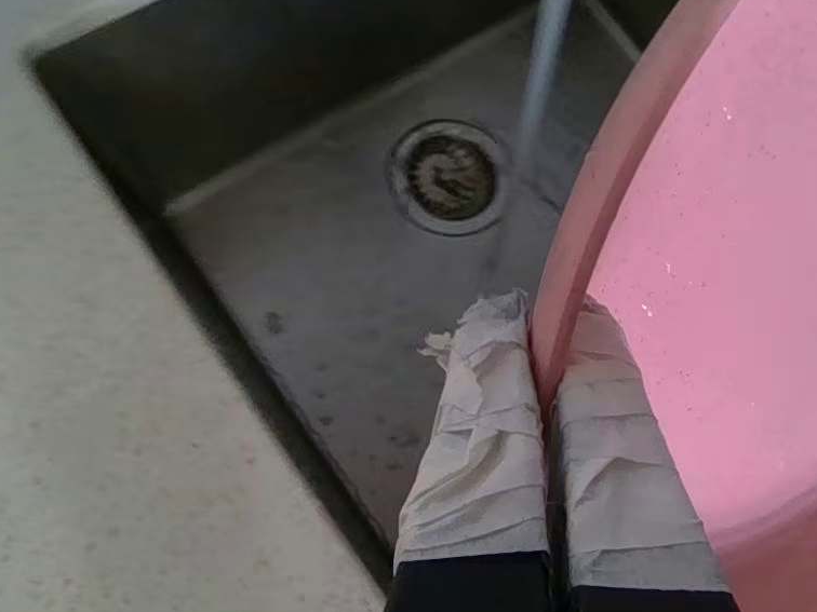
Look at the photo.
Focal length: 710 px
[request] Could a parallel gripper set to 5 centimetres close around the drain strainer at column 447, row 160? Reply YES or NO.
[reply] NO
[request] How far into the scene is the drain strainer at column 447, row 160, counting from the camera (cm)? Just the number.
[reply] 63.5
